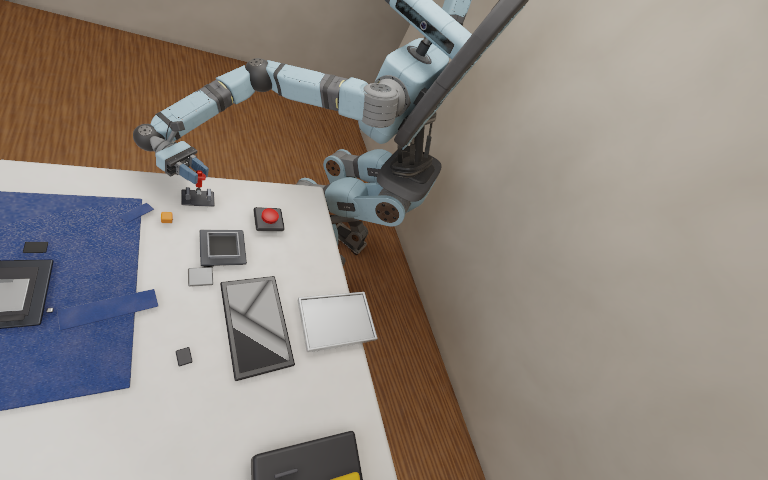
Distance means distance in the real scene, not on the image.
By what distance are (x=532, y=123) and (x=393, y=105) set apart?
0.774 m

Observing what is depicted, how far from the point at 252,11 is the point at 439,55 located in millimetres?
1915

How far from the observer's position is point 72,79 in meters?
1.964

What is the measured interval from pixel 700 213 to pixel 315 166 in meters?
2.071

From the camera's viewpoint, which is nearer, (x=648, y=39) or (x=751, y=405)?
(x=751, y=405)

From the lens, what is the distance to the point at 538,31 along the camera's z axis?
1.476 metres

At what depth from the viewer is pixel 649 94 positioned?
1.128 meters

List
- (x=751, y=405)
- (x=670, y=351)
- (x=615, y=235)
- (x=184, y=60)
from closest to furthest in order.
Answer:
(x=751, y=405) → (x=670, y=351) → (x=615, y=235) → (x=184, y=60)

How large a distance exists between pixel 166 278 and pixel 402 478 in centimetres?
136.0

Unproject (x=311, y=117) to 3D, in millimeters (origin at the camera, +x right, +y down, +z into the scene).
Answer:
(-581, -981, 2738)

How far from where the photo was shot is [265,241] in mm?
1078

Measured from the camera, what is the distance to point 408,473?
1.583 m

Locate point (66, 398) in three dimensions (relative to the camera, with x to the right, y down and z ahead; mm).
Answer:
(-631, 315, 679)

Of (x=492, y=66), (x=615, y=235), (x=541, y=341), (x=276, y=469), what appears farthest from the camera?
(x=492, y=66)

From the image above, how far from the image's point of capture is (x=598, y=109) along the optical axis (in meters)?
1.265

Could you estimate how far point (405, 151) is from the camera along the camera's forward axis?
5.121 ft

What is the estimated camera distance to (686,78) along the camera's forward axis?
3.431 ft

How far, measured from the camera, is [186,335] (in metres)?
0.837

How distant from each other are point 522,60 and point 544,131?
367 mm

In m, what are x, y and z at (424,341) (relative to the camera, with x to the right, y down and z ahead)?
(0.240, 0.602, 2.025)

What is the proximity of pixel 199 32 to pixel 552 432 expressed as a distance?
327.5 centimetres

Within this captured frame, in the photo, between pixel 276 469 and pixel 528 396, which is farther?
pixel 528 396
